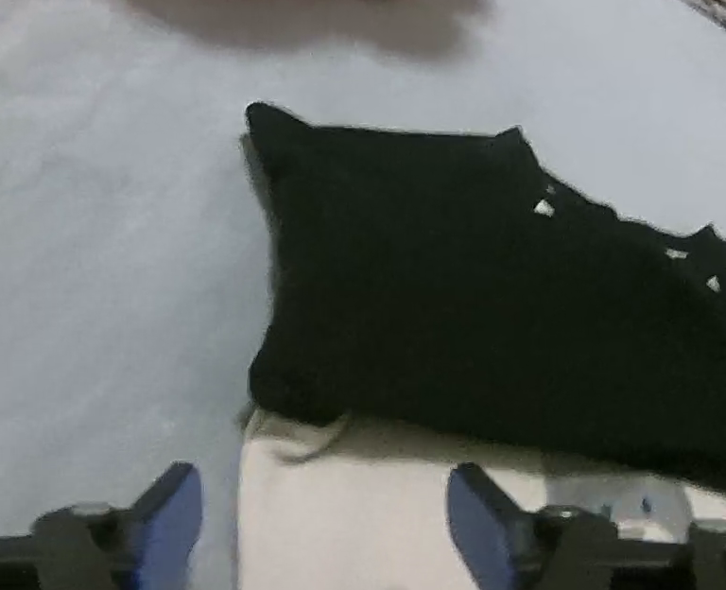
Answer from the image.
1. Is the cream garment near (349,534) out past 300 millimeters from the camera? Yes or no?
No.
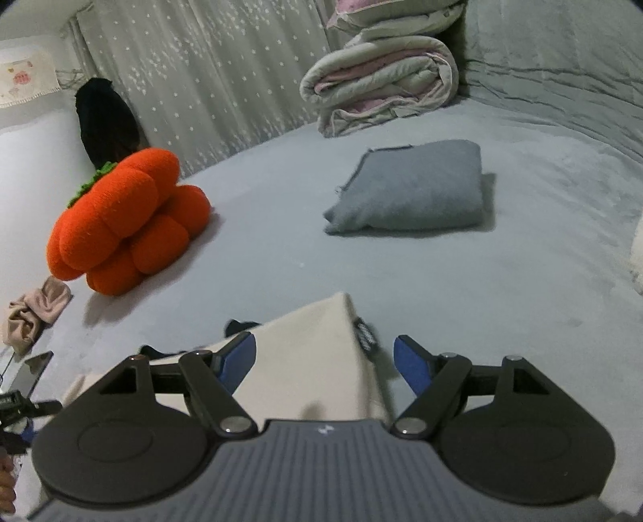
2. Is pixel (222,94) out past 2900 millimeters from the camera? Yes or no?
No.
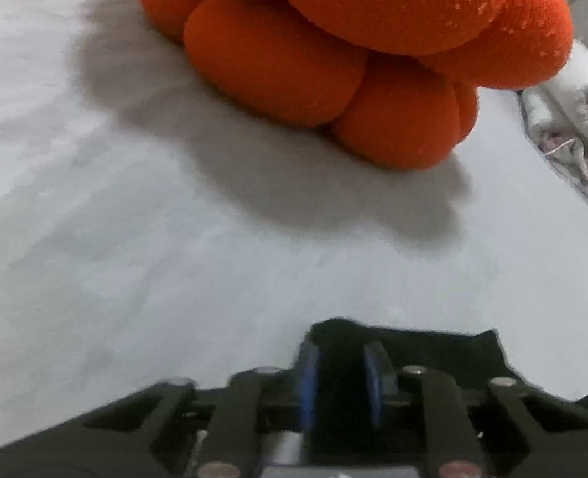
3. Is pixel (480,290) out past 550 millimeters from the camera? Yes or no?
No.
